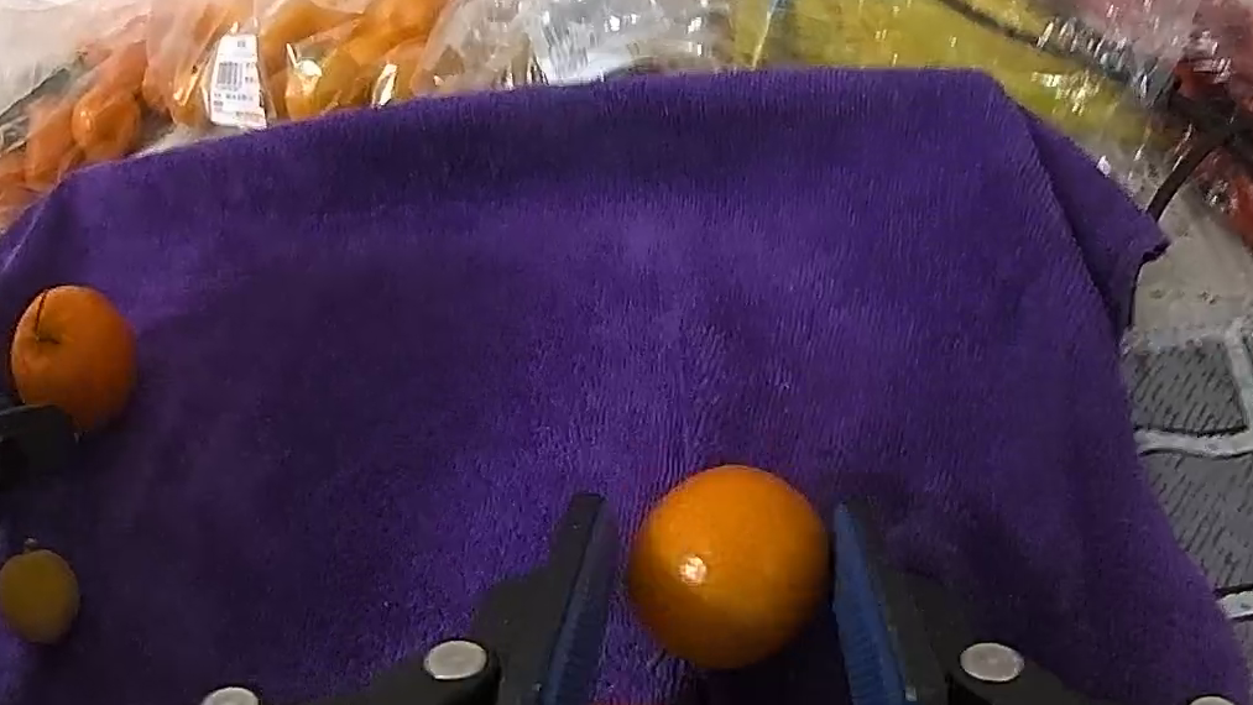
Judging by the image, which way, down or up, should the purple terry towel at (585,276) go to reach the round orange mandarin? down
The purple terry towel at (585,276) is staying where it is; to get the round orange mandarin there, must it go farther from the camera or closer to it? farther
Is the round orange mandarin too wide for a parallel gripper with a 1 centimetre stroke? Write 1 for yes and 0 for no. 1
